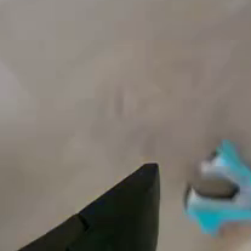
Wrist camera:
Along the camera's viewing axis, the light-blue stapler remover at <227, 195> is 8.6 in out.
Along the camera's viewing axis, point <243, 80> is 8.3 in out.
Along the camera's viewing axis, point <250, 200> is 8.6 in out.
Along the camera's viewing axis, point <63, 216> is 10.2 in out.
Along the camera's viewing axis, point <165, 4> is 8.0 in out.
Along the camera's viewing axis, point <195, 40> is 8.1 in out.
